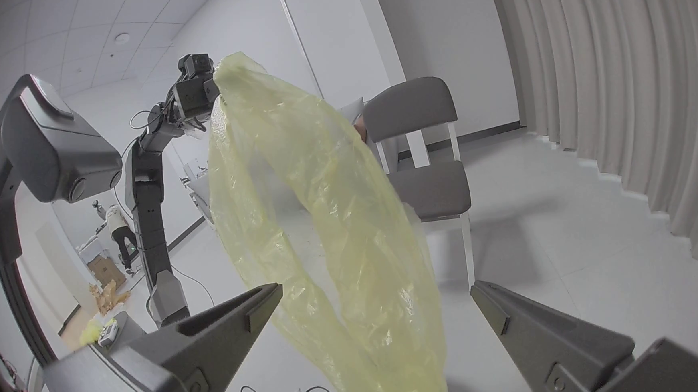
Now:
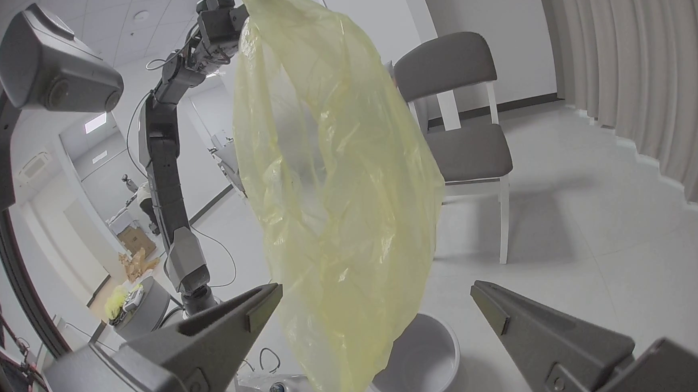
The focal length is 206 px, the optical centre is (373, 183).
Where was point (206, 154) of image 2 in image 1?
[179, 185]
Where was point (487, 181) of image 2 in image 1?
[449, 218]
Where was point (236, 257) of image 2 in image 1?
[210, 293]
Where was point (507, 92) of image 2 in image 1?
[471, 124]
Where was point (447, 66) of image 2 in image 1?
[412, 109]
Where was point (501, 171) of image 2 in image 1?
[461, 209]
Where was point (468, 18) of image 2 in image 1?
[434, 55]
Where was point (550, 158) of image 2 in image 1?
[514, 185]
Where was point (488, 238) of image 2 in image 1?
[457, 267]
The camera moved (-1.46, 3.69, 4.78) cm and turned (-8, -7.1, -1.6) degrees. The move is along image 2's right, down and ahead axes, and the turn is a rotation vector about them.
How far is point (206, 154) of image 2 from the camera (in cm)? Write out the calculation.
Same point in image 1: (179, 185)
Lens distortion: too large to triangulate
Depth by eye ≈ 299.0 cm
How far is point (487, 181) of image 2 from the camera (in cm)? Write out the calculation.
Same point in image 1: (449, 218)
Lens distortion: too large to triangulate
Depth by eye ≈ 52.6 cm
